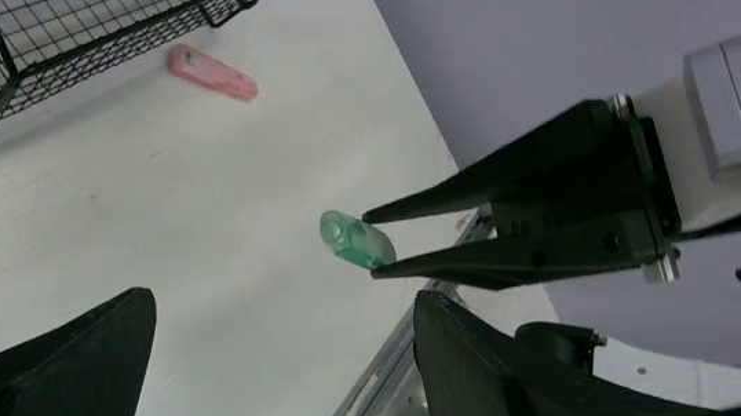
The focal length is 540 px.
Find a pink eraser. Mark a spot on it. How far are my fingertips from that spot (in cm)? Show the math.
Where the fingertips would meet: at (282, 297), depth ≈ 14.9 cm
Pink eraser: at (212, 73), depth ≈ 45.2 cm
Forward = object depth - fingertip depth = 45.2 - 14.9 = 30.3 cm
Right of the fingertips ≈ -7.1 cm
Down from the fingertips ≈ -15.5 cm
Total distance = √(forward² + right² + down²) = √(30.3² + (-7.1)² + (-15.5)²) = 34.8 cm
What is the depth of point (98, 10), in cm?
40.2
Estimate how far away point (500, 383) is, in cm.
8.4
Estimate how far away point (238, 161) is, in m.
0.47
